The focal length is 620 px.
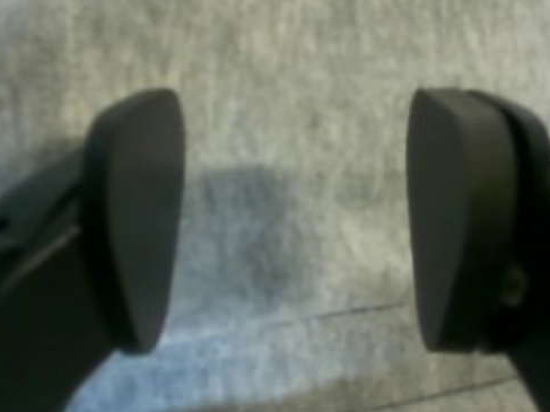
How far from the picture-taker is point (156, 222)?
97mm

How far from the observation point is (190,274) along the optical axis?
122 mm

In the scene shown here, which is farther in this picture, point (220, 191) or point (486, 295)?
point (220, 191)

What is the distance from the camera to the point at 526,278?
8.3cm

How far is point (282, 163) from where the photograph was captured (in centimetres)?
12.6

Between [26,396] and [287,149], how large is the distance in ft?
0.221

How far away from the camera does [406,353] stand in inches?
5.30

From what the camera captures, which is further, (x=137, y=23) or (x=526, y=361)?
(x=137, y=23)

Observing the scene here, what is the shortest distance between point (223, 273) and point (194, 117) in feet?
0.103

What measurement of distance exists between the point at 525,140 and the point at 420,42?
5.8cm

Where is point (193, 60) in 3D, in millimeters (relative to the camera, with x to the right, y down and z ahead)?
(-16, -29, 123)

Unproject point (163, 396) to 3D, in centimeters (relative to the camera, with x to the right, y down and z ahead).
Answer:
(-2.2, 3.8, 12.6)

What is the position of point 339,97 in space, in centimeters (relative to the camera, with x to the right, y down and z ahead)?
(1.4, -2.3, 12.9)

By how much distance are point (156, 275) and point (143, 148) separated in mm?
20

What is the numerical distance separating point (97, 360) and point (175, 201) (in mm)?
28

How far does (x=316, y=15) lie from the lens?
12.8cm

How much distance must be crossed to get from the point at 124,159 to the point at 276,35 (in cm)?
5.4

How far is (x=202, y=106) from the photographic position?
0.123 meters

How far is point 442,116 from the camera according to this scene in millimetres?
88

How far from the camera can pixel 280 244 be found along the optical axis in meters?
0.126

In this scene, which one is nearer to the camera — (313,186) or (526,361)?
(526,361)
